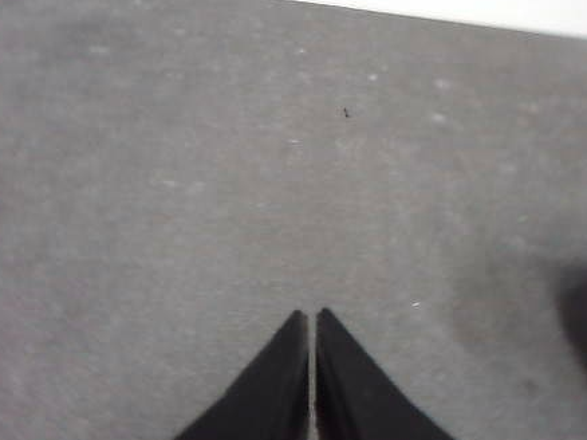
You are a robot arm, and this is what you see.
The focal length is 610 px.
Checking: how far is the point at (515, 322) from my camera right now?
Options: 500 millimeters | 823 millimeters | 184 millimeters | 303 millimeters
303 millimeters
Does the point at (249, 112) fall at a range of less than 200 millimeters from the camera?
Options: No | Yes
No
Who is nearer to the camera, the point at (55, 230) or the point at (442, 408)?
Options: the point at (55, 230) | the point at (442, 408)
the point at (442, 408)
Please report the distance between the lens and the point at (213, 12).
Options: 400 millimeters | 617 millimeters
617 millimeters
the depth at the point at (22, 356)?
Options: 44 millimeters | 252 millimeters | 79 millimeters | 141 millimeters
252 millimeters
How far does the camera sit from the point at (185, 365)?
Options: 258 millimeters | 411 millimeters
258 millimeters
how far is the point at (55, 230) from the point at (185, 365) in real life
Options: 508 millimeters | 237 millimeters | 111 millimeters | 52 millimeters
111 millimeters
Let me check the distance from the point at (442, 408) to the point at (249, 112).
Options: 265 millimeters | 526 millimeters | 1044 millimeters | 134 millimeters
265 millimeters
